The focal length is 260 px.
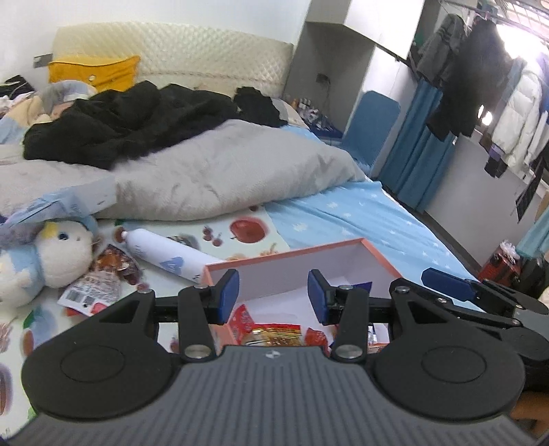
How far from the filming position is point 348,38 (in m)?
1.65

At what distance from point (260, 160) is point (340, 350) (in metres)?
0.70

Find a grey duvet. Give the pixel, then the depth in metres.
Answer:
[220,178], 0.635 metres

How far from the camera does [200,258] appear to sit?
0.44 m

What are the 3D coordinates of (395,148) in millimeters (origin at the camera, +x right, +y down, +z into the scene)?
(1185, -662, 2261)

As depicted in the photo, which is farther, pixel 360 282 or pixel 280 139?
pixel 280 139

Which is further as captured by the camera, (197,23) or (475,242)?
(475,242)

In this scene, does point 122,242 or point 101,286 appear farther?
point 122,242

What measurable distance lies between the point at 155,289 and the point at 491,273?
189.3 cm

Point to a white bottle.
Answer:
[165,256]

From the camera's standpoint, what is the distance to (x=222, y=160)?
0.69 meters

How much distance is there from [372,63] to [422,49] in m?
0.49

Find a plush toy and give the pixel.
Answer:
(45, 254)

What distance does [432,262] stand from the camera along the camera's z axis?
2.278ft

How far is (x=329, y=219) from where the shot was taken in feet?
2.43

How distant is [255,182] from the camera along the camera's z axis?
0.65 meters

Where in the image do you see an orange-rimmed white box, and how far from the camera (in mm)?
(302,252), 443 mm

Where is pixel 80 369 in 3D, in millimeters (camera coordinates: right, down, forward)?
(-48, 38, 41)

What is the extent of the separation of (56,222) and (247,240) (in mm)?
415

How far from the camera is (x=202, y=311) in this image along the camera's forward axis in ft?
0.26

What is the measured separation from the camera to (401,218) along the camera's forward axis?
2.922ft
